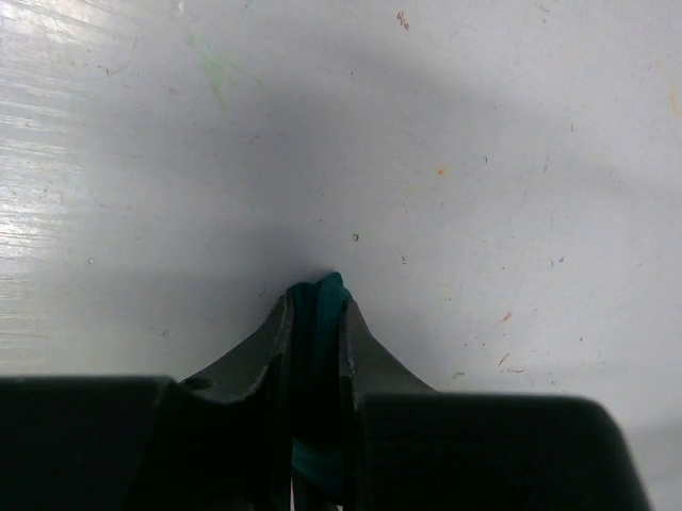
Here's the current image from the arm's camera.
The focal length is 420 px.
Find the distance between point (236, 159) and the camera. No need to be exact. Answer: 13 cm
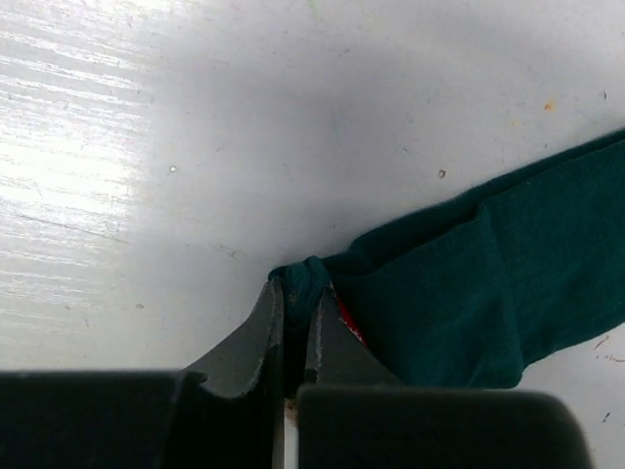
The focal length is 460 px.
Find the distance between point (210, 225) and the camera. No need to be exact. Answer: 15 cm
